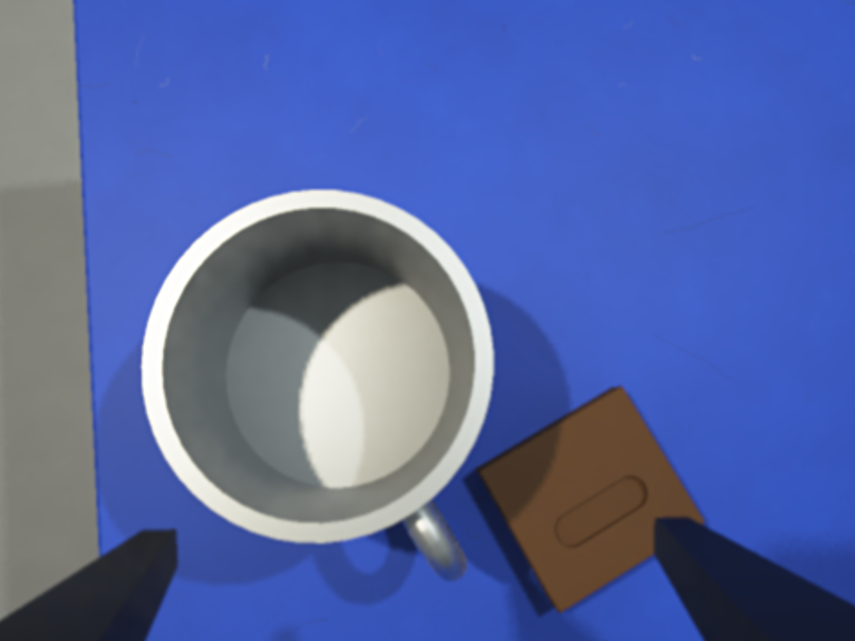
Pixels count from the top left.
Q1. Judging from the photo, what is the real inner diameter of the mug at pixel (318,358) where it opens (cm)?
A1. 8.8

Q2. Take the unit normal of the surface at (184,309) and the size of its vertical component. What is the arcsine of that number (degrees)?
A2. 1

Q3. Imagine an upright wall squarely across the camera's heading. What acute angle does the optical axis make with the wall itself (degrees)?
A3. 7

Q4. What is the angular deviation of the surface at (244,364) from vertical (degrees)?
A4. 90

